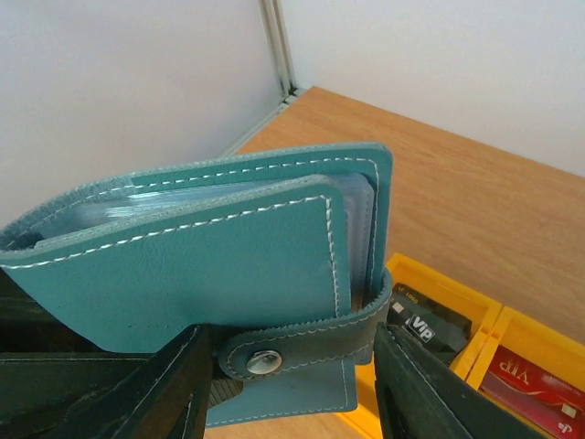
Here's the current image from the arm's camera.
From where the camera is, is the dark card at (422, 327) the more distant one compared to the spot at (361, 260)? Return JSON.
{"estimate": true}
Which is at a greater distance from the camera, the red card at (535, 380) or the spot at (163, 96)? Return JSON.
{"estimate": "spot at (163, 96)"}
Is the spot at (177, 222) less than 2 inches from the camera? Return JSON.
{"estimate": false}
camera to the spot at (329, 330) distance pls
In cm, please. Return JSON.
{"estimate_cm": 9.0}
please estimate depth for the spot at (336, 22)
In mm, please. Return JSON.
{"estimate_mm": 618}
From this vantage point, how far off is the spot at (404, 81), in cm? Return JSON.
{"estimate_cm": 60.9}
